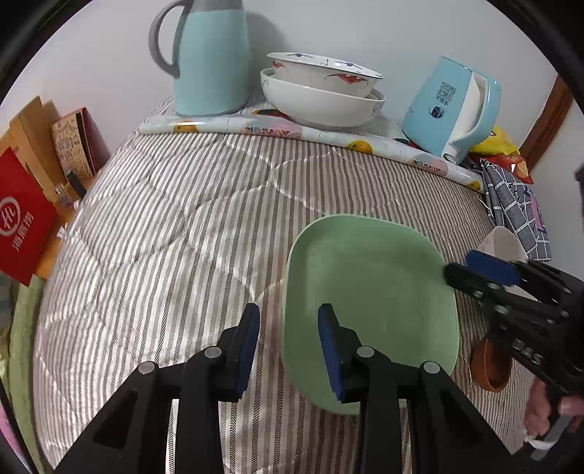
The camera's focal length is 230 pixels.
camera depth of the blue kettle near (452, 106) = 0.233m
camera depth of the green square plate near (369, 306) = 0.169m
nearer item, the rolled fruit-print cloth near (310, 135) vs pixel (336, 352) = Pixel (336, 352)
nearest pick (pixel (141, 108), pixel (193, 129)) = Pixel (193, 129)
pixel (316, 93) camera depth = 0.214m
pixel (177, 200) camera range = 0.209m
